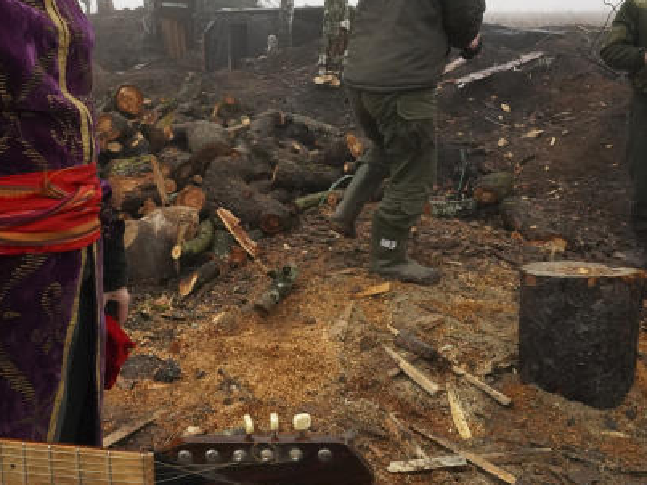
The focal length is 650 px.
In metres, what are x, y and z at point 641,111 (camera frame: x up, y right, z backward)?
(1.14, 2.60, -6.10)

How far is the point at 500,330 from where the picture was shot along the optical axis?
4.58m

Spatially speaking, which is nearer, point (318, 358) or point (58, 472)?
point (58, 472)

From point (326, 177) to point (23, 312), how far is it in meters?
5.30

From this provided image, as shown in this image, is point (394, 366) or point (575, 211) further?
point (575, 211)

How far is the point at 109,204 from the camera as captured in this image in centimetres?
185

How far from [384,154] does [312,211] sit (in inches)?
46.2

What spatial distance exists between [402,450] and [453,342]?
1060mm

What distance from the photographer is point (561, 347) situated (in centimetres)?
386

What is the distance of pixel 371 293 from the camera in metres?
4.92

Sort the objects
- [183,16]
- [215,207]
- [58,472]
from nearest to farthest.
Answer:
[58,472]
[215,207]
[183,16]

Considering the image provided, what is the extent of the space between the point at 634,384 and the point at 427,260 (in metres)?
1.81

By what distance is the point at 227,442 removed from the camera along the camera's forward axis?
54.3 inches

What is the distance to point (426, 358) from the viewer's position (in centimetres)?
418

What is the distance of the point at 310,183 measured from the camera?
6504mm

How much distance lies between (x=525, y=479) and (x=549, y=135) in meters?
5.69

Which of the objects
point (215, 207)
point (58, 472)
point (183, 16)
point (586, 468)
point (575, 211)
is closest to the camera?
point (58, 472)

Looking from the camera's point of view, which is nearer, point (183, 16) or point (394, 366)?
point (394, 366)

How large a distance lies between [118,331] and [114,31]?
59.5ft

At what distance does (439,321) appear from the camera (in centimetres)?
459

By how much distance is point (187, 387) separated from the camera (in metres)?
3.84

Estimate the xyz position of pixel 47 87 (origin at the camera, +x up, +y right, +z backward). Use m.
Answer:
(0.33, -0.59, -1.29)

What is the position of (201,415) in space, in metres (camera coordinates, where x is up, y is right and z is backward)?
(-0.94, -0.69, -3.57)
